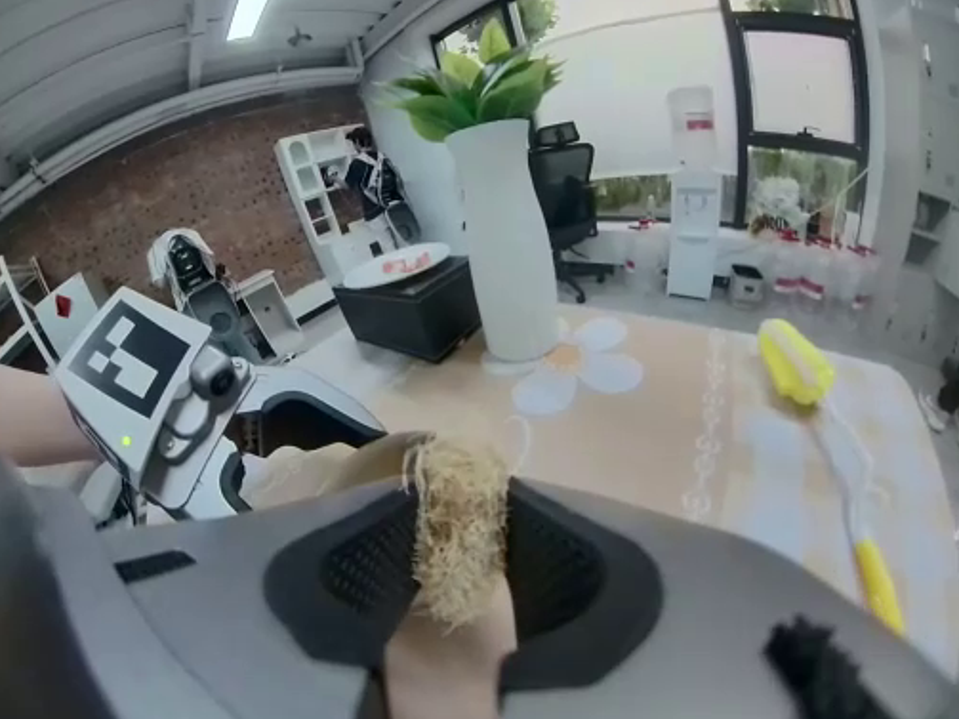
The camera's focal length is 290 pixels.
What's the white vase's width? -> 7.9 centimeters.
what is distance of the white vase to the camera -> 25.7 centimeters.
